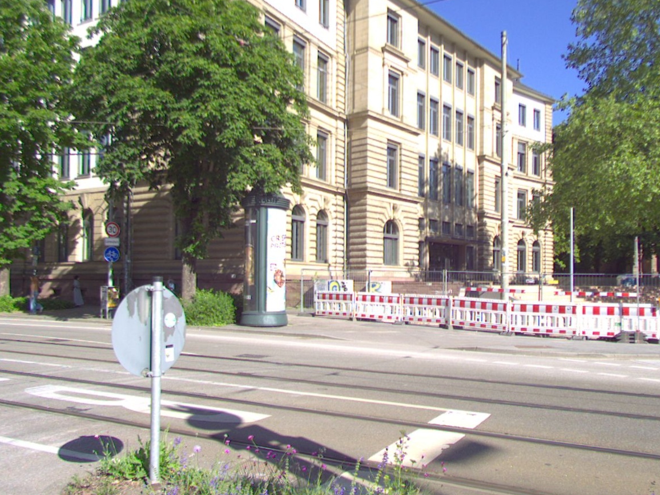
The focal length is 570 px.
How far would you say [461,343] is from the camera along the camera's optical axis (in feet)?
48.6

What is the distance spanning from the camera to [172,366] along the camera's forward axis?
10.4 m

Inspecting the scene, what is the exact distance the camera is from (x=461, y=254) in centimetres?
4349

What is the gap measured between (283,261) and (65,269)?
20.0 meters

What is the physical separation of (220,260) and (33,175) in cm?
1233

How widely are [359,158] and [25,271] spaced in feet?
71.2

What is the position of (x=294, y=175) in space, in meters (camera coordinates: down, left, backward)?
(-2.61, 1.28, -21.52)

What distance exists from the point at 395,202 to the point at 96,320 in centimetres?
1938

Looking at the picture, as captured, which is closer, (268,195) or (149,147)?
(268,195)

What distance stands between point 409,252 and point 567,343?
2190 cm

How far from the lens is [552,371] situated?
974 cm

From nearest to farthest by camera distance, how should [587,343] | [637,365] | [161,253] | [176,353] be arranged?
[637,365] → [176,353] → [587,343] → [161,253]

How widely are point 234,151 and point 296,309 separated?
1034 centimetres

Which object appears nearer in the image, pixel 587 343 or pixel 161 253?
pixel 587 343

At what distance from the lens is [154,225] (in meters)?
30.2

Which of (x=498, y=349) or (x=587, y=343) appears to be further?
(x=587, y=343)

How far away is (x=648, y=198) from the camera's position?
28598 mm

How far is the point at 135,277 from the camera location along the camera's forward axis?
30326mm

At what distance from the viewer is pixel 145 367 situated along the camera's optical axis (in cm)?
1018

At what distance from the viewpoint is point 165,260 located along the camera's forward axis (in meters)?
29.6

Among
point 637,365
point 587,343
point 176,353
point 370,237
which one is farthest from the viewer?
point 370,237

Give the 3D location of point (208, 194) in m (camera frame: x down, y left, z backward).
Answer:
(-1.77, 4.15, -19.99)

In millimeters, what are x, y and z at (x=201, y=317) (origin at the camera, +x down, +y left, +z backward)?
(2353, 4388, -19841)
